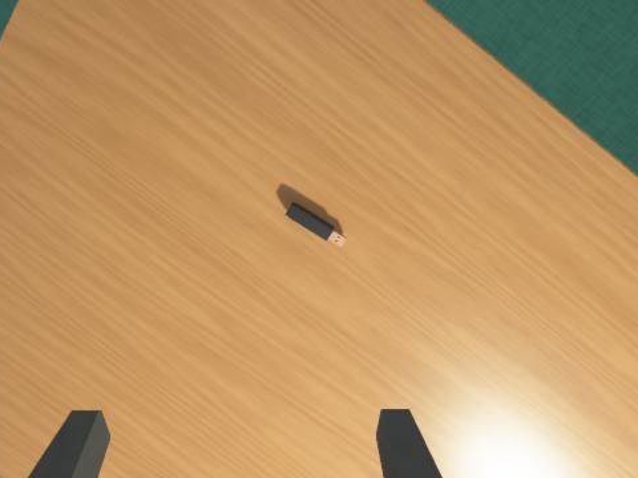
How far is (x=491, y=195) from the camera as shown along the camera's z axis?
1.132 feet

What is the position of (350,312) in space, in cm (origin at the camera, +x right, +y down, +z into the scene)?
(2.6, 6.1, 37.6)

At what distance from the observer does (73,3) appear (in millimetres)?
322

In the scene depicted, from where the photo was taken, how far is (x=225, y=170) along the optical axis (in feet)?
1.148

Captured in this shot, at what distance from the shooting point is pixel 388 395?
394 millimetres

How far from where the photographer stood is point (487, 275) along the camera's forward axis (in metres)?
0.361

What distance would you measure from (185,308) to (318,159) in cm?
17.3

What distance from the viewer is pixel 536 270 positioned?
0.358 metres

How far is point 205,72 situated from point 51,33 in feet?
0.408

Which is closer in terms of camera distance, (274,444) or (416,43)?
(416,43)

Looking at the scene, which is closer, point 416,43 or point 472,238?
point 416,43

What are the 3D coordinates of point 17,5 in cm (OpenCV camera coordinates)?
(-23.0, -17.8, 32.5)

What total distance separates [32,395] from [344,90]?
407 mm

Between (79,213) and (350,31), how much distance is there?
0.262m

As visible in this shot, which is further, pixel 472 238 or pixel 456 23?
pixel 456 23

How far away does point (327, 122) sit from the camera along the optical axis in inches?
13.25

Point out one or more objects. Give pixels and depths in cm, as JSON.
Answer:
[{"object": "plug", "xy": [314, 223], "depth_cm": 34.5}]

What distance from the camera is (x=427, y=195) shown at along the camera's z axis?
0.347 meters
